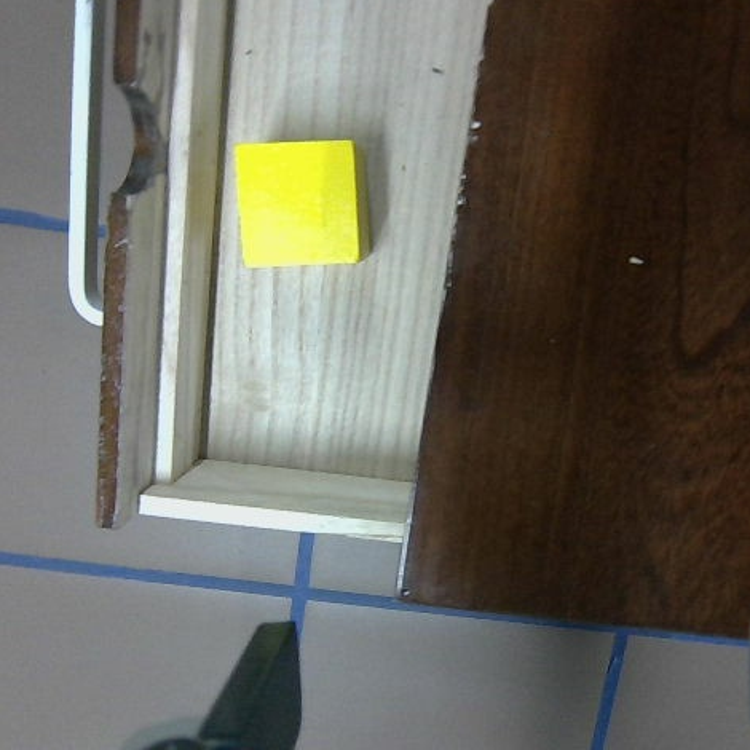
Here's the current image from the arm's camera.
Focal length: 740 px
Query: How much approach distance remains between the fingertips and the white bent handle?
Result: 175mm
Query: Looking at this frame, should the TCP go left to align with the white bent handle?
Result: yes
